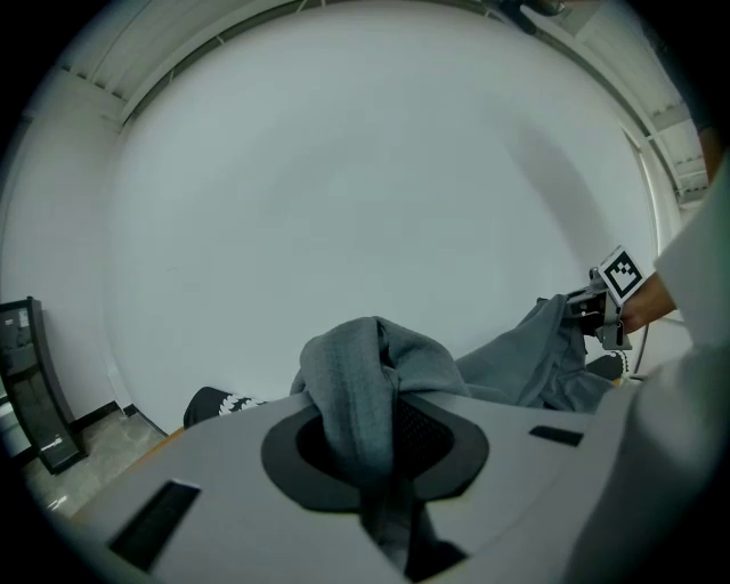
The spot near 366,388 is how far from the camera? Answer in millimeters. approx. 66mm
what's the real distance point 302,313 to the spot near 366,388
Answer in millimeters. approx. 365mm
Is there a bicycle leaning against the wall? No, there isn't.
Give me the depth of point 302,313. Answer in millimeters. approx. 396mm
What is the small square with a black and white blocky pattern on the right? It is a printed visual marker, like the ones cameras use for tracking.
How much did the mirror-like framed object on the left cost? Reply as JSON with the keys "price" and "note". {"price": null, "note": "The photo doesn't show what it cost."}
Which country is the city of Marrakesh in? Marrakesh is in Morocco.
